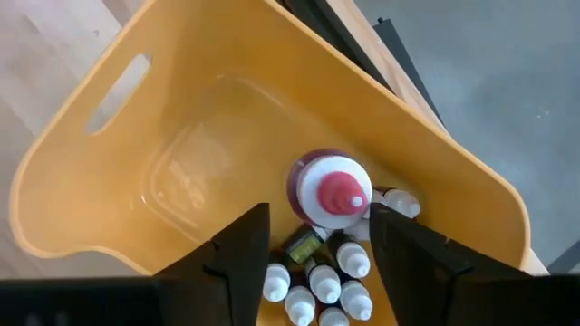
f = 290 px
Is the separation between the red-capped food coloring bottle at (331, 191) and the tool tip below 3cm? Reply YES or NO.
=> YES
